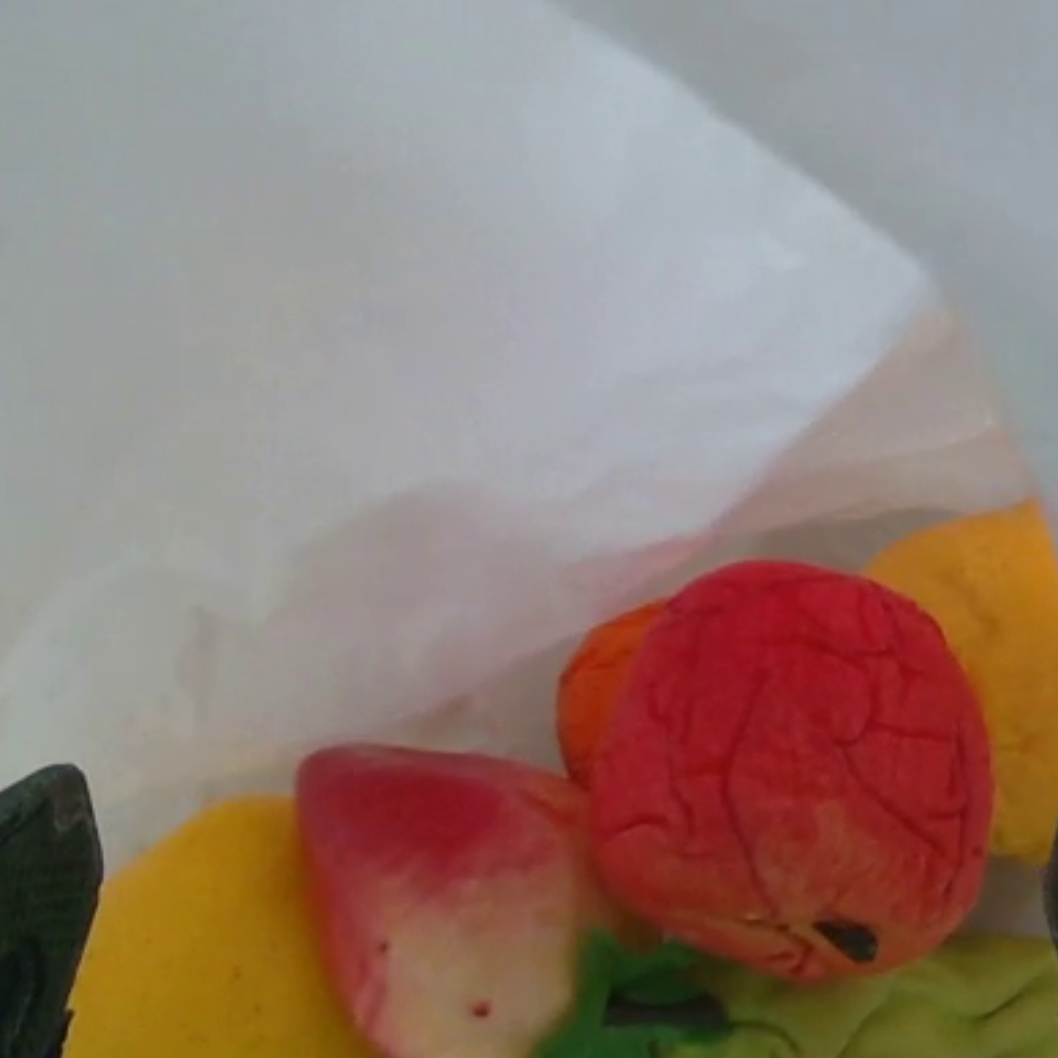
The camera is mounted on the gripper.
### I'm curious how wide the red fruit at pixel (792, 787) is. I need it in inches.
2.2 in

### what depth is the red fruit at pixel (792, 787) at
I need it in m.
0.143 m

